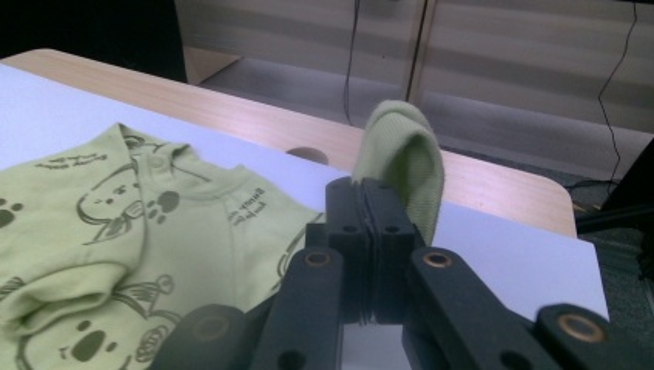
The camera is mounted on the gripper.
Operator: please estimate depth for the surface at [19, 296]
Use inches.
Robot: 7.3 in from the camera.
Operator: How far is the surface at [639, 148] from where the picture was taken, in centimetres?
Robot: 120.7 cm or so.
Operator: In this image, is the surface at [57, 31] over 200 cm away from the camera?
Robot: No
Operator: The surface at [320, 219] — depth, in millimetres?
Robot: Estimated at 252 mm.
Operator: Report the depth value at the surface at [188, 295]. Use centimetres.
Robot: Close to 20.2 cm.
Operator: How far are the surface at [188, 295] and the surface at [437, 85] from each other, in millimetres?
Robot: It's about 1303 mm.
